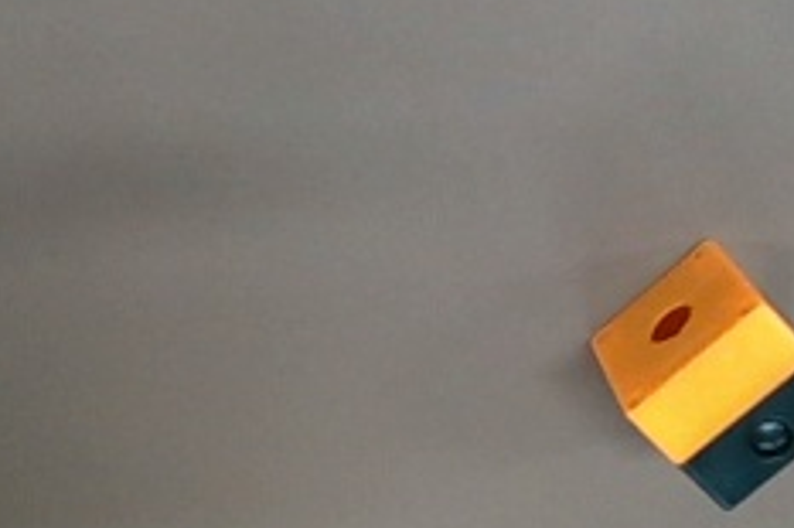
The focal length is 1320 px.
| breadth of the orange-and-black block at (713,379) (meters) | 0.093 |
